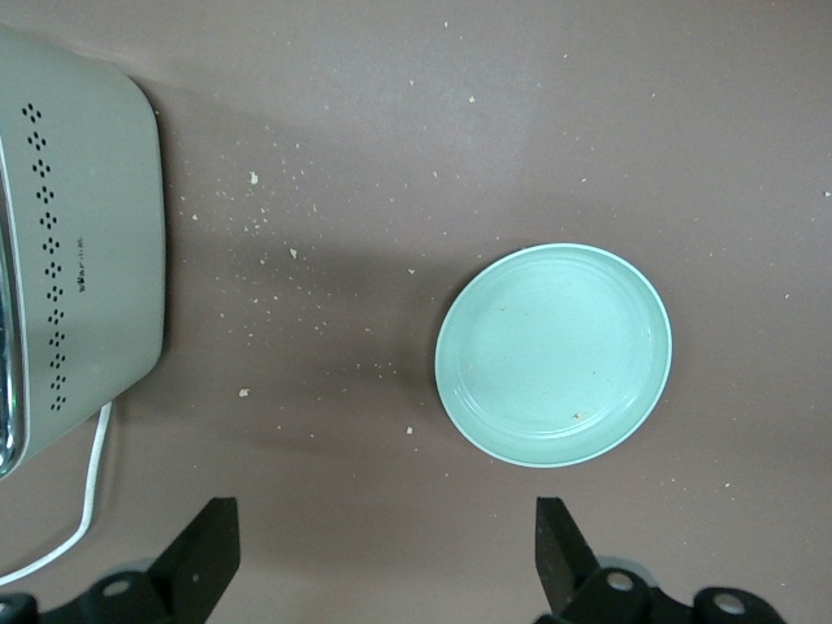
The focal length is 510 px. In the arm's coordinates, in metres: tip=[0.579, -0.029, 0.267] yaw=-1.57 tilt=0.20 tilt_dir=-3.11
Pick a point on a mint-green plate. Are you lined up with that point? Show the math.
Mint-green plate: pixel (553, 347)
Where the gripper would land: (405, 297)
Gap right in the picture ≈ 0.127 m
Gap up in the picture ≈ -0.046 m
Picture right, in the arm's axes = (cos(yaw), sin(yaw)) = (cos(-1.57), sin(-1.57)) = (0.001, -1.000)
Picture up, in the arm's axes = (-sin(yaw), cos(yaw)) = (1.000, 0.001)
Move = gap right · picture right + gap up · picture up = 0.127 · (0.001, -1.000) + (-0.046) · (1.000, 0.001) = (-0.046, -0.127) m
Goal = tip + move = (0.579, -0.029) + (-0.046, -0.127) = (0.533, -0.156) m
Length of the move = √((-0.046)² + (-0.127)²) = 0.135 m
Lined up (within 0.02 m)? 0.135 ≥ 0.02, so no
